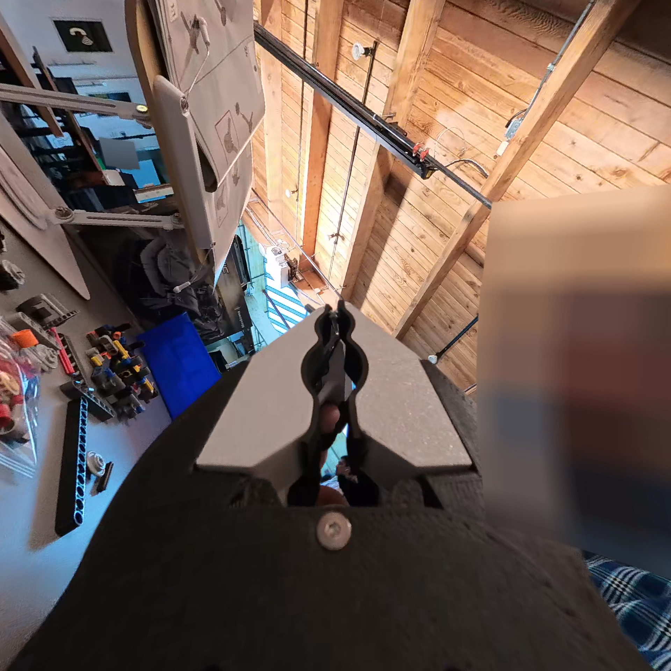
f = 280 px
Q: Does the stand at (217, 109) fall at a range of less than 0.2 metres from the camera?
A: Nope
Q: Does the long black beam at (74, 461) fall at a range of less than 0.1 metres from the camera?
A: Nope
Q: Does the surface at (354, 100) fall at a range of less than 1.1 metres from the camera?
A: Nope
Q: Does the surface at (207, 99) fall at a range of less than 0.8 metres from the camera?
A: Yep
Q: Does the surface at (367, 307) fall at a range of less than 3 metres from the camera?
A: Nope
Q: Does the surface at (408, 476) fall at a range of less than 0.034 metres from the camera?
A: Nope
Q: What's the distance to the surface at (12, 113) from the camera position? Give it in m. Digits only.
A: 4.003
Q: How far into the scene is the surface at (325, 210), counting from the camera? Give it in m. Digits only.
A: 4.641
